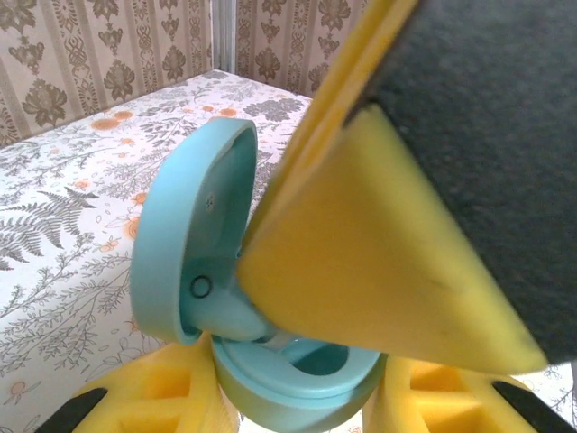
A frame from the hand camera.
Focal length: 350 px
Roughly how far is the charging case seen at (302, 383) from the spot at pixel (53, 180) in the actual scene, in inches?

18.7 inches

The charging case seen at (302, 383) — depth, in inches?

2.8 inches

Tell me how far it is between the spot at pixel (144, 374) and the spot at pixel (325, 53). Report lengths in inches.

30.5 inches

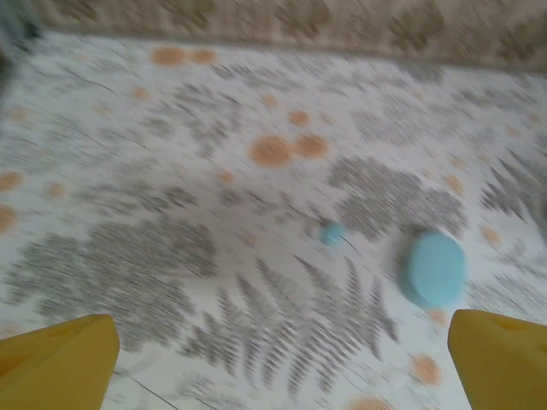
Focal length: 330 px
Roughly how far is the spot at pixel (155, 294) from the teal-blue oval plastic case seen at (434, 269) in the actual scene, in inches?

8.3 inches

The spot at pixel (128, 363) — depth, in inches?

8.9 inches

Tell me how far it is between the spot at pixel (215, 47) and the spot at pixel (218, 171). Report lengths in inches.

7.3 inches

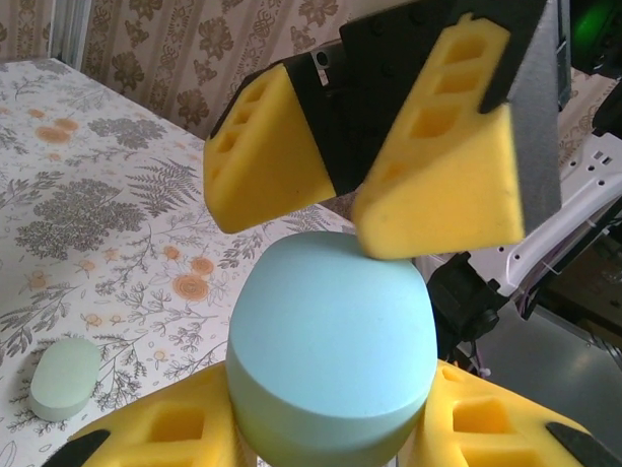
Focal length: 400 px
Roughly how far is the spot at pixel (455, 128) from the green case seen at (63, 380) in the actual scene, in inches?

12.6 inches

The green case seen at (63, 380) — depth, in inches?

11.3 inches

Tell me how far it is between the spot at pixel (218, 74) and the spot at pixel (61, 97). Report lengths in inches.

10.3 inches

